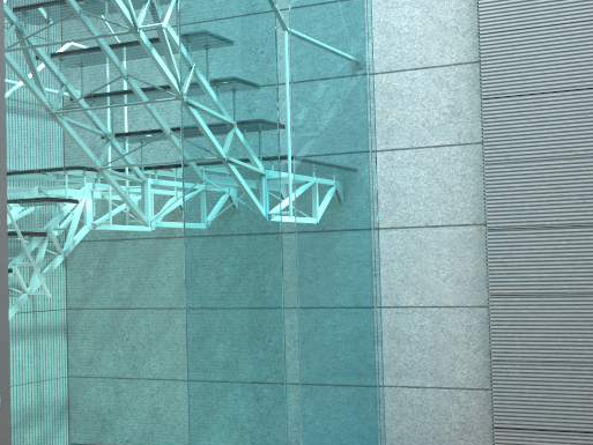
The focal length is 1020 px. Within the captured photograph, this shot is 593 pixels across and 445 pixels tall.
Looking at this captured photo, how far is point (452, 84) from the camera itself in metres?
5.17

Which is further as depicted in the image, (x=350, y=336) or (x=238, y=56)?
(x=350, y=336)

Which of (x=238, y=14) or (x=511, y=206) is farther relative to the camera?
(x=511, y=206)

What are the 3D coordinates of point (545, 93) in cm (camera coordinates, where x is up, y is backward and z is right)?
(60, -481, 115)

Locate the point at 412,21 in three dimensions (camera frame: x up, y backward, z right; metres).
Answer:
(1.03, -5.26, 0.59)

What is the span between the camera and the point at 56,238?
9.66 ft

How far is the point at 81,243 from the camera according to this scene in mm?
3055

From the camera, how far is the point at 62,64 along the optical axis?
9.88 ft

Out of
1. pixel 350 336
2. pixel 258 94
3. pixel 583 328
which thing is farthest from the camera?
pixel 583 328

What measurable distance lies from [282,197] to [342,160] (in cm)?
30

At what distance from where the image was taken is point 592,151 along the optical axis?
4695 millimetres

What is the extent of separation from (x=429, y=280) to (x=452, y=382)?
0.52 metres

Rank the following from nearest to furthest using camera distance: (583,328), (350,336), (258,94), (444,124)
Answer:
(258,94) < (350,336) < (583,328) < (444,124)

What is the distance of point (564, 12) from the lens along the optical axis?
4.77 m

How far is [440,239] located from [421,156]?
0.43m

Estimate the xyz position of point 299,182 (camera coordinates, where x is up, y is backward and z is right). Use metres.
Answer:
(0.18, -4.46, 0.01)

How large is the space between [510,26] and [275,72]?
1.82 m

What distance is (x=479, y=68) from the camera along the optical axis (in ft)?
16.8

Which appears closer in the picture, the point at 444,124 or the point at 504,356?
the point at 504,356

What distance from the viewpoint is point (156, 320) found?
3415 millimetres

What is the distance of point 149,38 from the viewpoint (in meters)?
3.45

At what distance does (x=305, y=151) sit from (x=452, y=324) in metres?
1.29

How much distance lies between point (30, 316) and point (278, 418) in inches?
39.0
